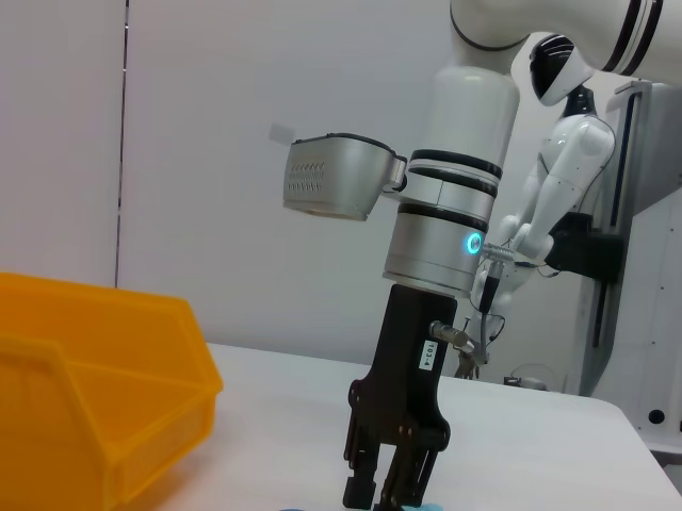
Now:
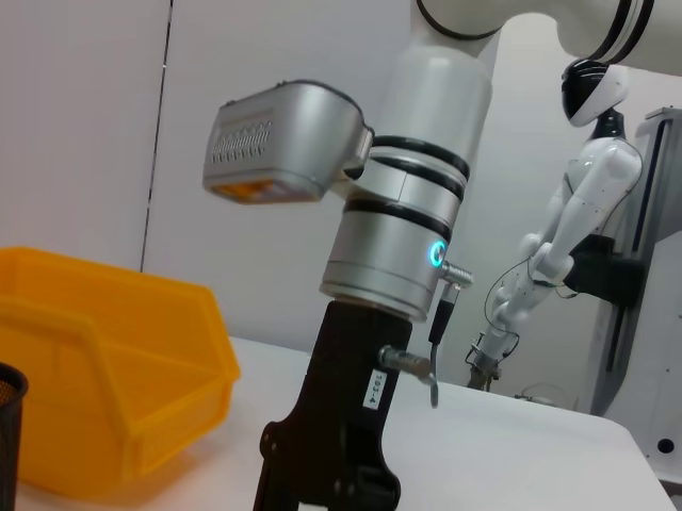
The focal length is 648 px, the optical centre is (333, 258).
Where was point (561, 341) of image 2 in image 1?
[546, 320]
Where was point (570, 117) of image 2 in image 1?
[540, 97]
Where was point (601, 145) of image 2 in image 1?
[573, 122]
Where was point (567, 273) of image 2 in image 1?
[548, 252]
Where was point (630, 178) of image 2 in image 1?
[604, 153]
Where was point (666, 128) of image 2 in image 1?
[636, 101]
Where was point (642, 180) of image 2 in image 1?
[615, 155]
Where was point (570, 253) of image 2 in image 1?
[549, 233]
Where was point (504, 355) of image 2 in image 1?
[491, 338]
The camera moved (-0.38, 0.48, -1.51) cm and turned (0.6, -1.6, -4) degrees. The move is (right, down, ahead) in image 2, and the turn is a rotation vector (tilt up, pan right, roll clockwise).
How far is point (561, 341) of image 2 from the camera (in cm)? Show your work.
Match in image 1: (546, 320)
Lens distortion: small
With the camera's turn undone = (546, 320) rotated by (-0.6, 1.6, 4) degrees = (561, 343)
Disparity in y = 343 − 341 = 2 px, too small to triangulate
Depth ≈ 222.9 cm
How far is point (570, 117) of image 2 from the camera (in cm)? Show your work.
Match in image 1: (540, 97)
Lens distortion: small
With the camera's turn undone = (540, 97) rotated by (-0.6, 1.6, 4) degrees = (570, 118)
Disparity in y = 118 − 117 = 1 px, too small to triangulate
Depth ≈ 189.4 cm
